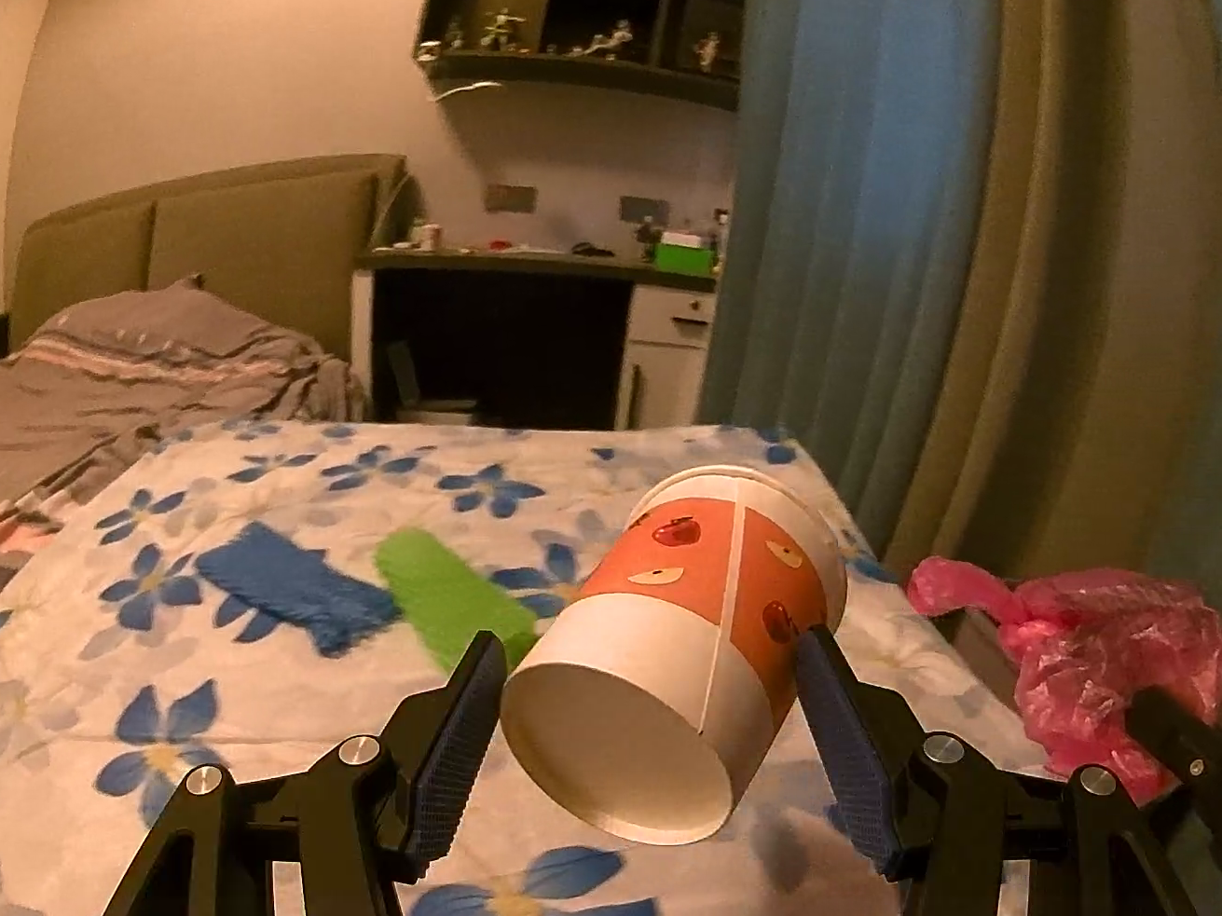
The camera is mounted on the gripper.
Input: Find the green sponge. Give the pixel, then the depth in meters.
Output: [453, 594], 0.327 m
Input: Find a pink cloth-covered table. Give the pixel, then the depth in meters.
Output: I can't answer that: there isn't a pink cloth-covered table in the photo.
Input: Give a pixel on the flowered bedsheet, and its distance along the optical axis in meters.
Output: [194, 745], 0.202 m
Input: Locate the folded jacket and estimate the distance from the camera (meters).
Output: No folded jacket in view, so I can't say.
